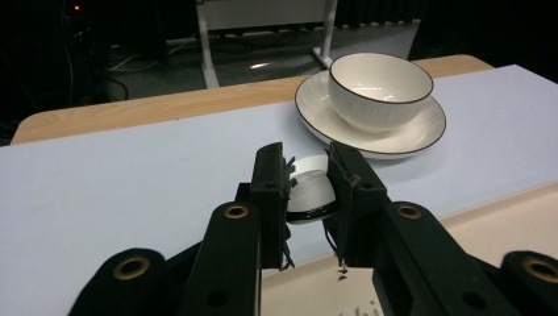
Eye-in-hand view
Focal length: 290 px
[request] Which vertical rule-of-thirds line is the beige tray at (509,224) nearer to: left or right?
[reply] right
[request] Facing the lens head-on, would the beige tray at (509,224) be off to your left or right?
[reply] left
